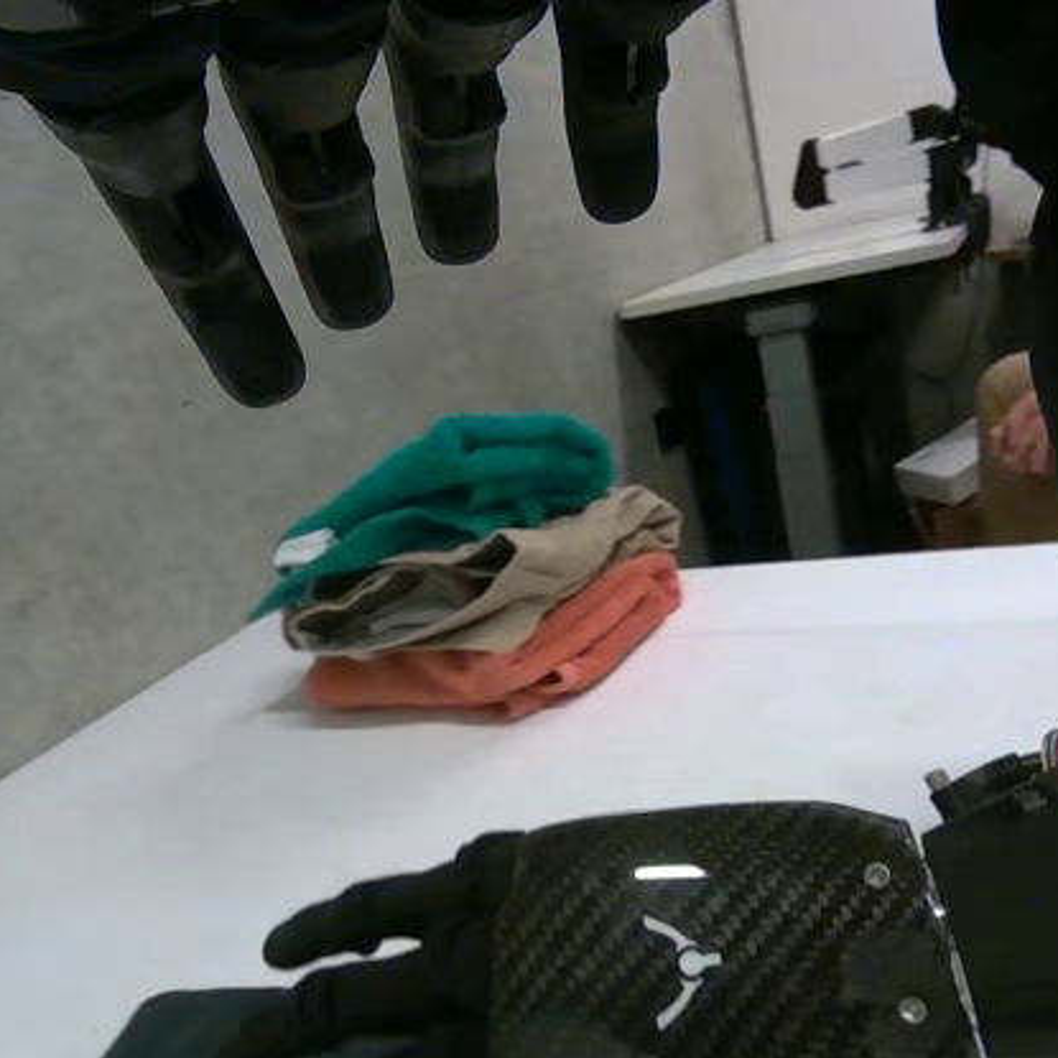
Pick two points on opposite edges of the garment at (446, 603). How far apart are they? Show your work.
Actual span ≈ 27.5 cm
Endpoints: (298, 648), (679, 534)
Span in pixels = √((679 − 298)² + (648 − 534)²) = 398 px
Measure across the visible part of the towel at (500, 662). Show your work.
Actual span ≈ 23.0 cm
Endpoints: (360, 708), (678, 605)
Span in pixels = √((678 − 360)² + (708 − 605)²) = 334 px
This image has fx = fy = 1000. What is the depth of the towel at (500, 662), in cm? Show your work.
Distance from the camera = focal length × actual span / span in pixels = 1000 × 23.0 / 334 = 68.9 cm
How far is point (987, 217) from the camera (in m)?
1.920
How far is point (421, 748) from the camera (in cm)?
61.3
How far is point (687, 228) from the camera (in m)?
2.142
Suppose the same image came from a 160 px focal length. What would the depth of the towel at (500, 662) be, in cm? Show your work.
Distance from the camera = focal length × actual span / span in pixels = 160 × 23.0 / 334 = 11.0 cm
